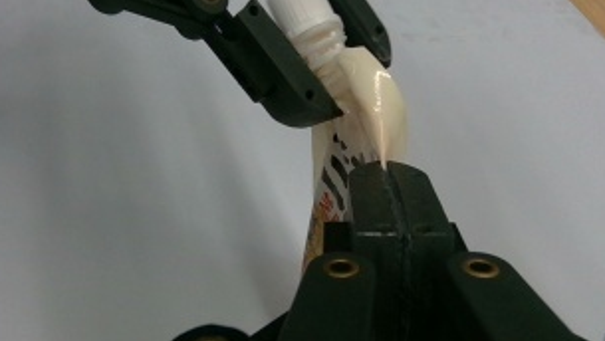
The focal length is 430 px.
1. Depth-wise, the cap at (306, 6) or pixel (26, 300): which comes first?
The cap at (306, 6) sits closer.
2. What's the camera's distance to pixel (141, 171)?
28.2 cm, roughly.
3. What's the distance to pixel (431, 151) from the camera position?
About 29.8 cm.
